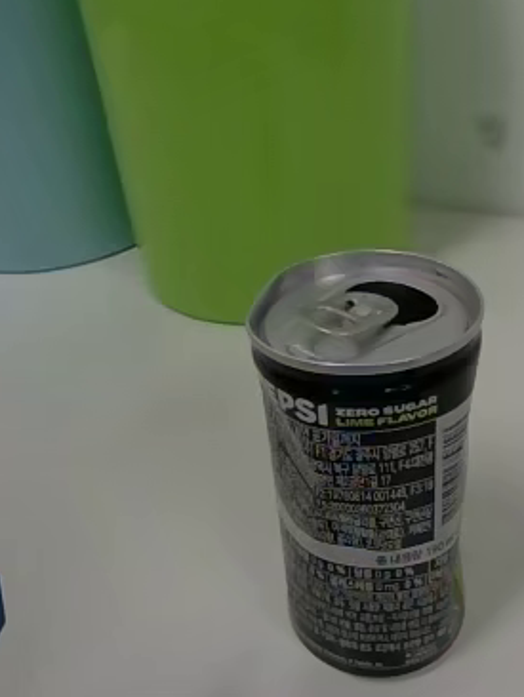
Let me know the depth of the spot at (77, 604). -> roughly 231 mm
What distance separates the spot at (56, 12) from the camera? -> roughly 376 mm
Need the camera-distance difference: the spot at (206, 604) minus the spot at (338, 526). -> roughly 56 mm
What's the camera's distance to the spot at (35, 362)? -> roughly 358 mm
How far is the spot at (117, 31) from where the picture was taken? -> roughly 315 mm
